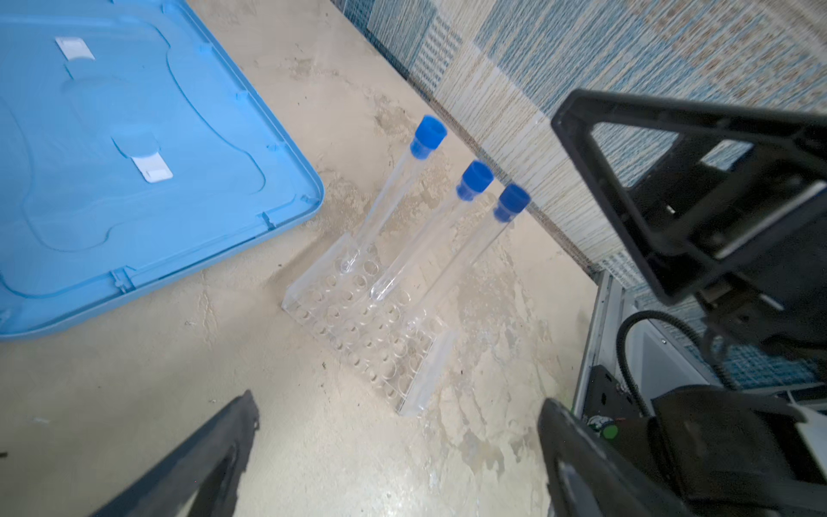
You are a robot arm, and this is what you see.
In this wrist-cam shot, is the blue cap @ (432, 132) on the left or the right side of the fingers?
Right.
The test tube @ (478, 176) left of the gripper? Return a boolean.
False
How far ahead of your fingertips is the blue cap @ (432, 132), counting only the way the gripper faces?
Roughly 114 mm.
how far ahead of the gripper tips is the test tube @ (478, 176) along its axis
Roughly 105 mm.
